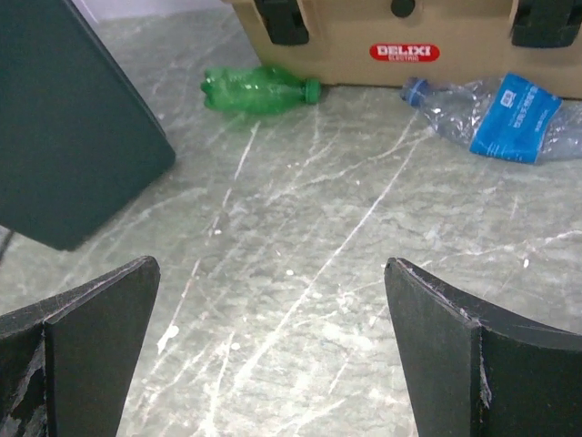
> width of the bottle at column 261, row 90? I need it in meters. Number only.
0.062
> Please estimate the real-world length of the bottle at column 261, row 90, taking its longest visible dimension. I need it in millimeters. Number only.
159
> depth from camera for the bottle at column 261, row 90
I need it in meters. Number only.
0.527
